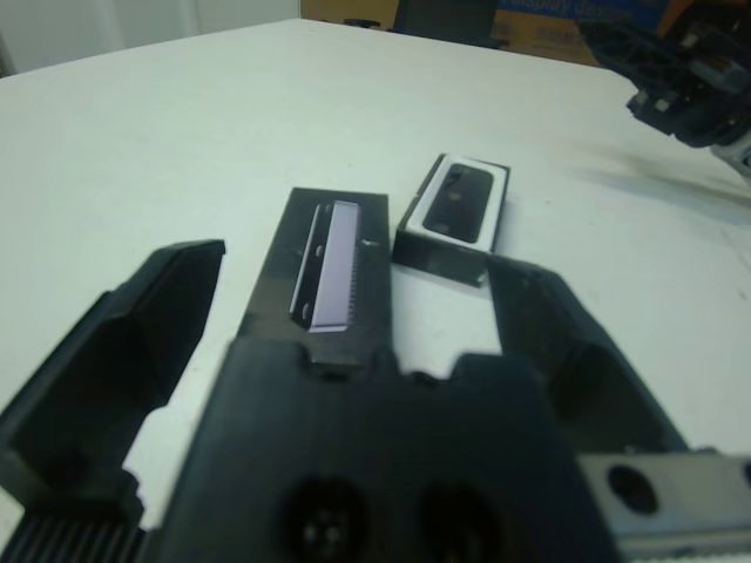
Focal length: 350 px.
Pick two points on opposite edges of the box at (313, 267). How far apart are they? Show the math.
Real size ≈ 5.6 cm
Opposite edges: (269, 251), (390, 297)
Size in pixels = sqrt((390 - 269)^2 + (297 - 251)^2) = 129 px
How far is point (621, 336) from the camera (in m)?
0.16
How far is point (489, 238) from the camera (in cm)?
17.4
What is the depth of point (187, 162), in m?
0.26
